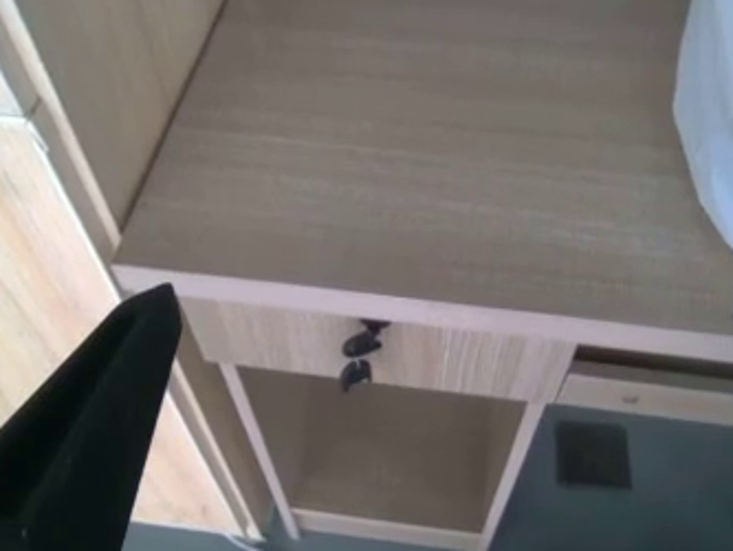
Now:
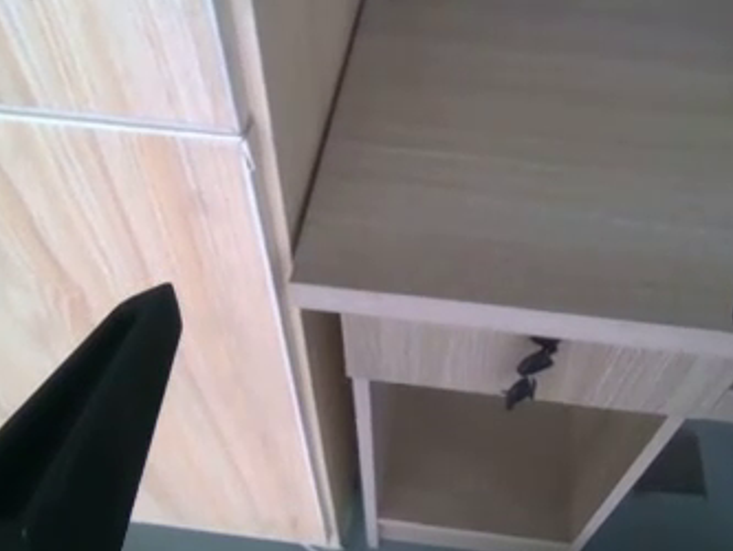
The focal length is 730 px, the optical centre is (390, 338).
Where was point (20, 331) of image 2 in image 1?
out of view
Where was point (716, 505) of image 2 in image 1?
[639, 497]
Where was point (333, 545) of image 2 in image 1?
[252, 535]
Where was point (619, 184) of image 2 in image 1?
[453, 168]
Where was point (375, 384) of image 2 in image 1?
[240, 369]
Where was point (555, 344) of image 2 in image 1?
[382, 326]
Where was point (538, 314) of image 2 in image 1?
[354, 295]
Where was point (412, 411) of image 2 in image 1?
[332, 402]
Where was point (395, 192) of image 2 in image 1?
[229, 177]
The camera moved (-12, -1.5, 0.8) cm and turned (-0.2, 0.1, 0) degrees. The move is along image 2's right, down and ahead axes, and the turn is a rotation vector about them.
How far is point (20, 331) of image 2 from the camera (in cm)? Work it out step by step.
Match in image 1: out of view, so can't triangulate
Depth ≈ 59.4 cm
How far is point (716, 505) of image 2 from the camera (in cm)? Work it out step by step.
Match in image 1: (639, 497)
Lens distortion: small
Corrected for the turn = (639, 497) rotated by (0.2, -0.1, 0) degrees = (637, 494)
Parallax in x = 637 - 716 = -79 px
Pixels from centre = 637 - 390 = 247 px
Depth = (focal length * move right - pixels from centre * move ahead) / parallax = (730 * (-12) - 247 * 0.8) / (-79) = (-8760 - 197.6) / (-79) = -8957.6 / (-79) = 113.4 cm
